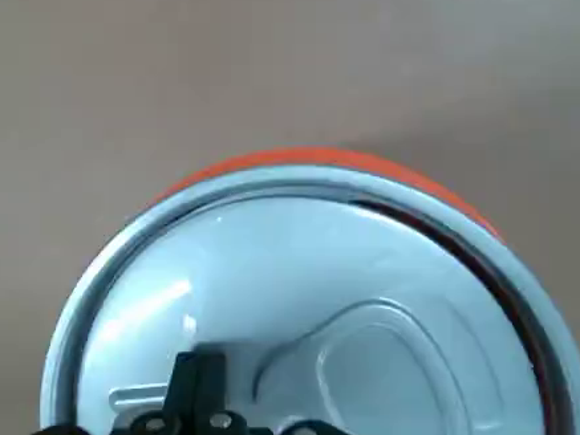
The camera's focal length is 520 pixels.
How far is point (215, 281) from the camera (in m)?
0.152
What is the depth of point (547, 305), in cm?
13.4
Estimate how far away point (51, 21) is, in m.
0.380
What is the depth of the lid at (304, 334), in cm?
14.9
